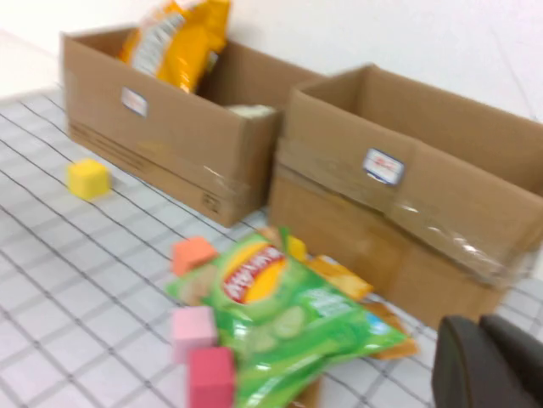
how wide would u say the yellow cube at pixel 89,180 is
Round it. Don't use digits.
Five centimetres.
How far back from the lens is the orange pack at pixel 176,46? Round it. Don't use digits.
Sixty-six centimetres.
What's nearer the camera in this picture, the green chip bag or the yellow cube at pixel 89,180?
The green chip bag.
What's the camera depth reading for the pink cube at pixel 195,331? Round it. Don't use digits.
Forty-five centimetres.
